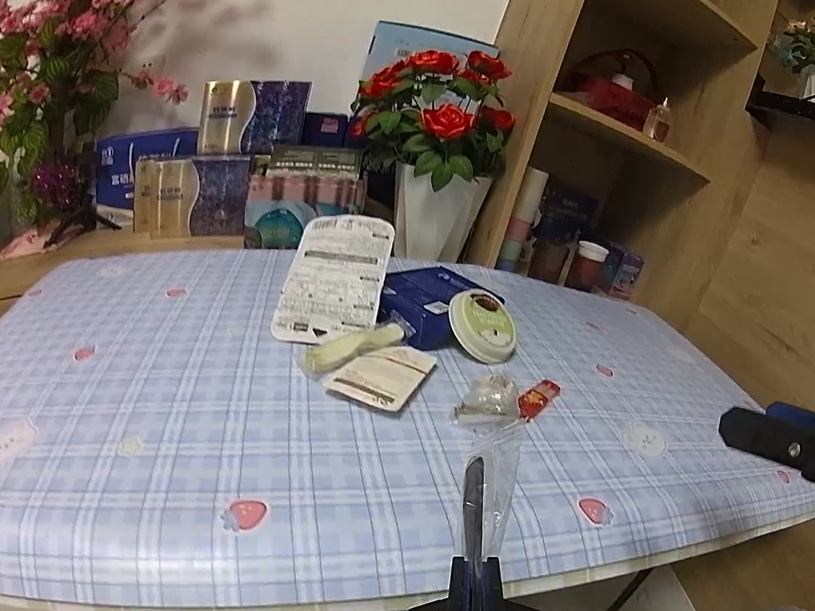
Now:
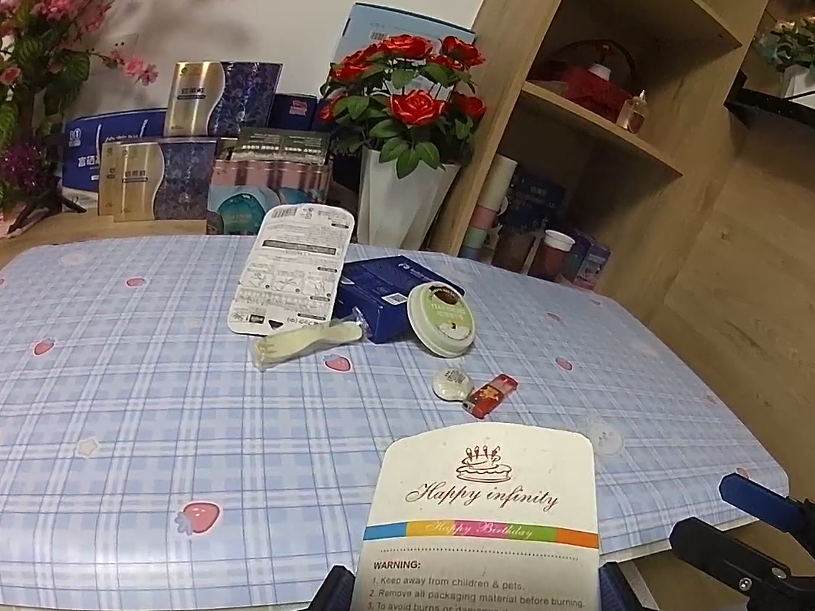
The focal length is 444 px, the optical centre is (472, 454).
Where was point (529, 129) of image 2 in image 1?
[558, 141]
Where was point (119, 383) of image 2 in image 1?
[162, 387]
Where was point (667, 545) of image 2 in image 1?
[712, 543]
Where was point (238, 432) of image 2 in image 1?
[285, 434]
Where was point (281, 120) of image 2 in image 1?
[314, 138]
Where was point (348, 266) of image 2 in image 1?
[389, 276]
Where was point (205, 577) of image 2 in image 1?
[251, 573]
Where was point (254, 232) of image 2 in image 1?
[293, 246]
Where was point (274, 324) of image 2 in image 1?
[318, 332]
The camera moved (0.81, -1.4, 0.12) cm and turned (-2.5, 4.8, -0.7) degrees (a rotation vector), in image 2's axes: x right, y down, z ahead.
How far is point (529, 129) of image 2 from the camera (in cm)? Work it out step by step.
Same point in image 1: (558, 141)
Lens distortion: too large to triangulate
Depth: about 86.8 cm
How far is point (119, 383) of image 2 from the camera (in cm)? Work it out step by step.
Same point in image 1: (162, 387)
Lens distortion: too large to triangulate
Depth: about 28.3 cm
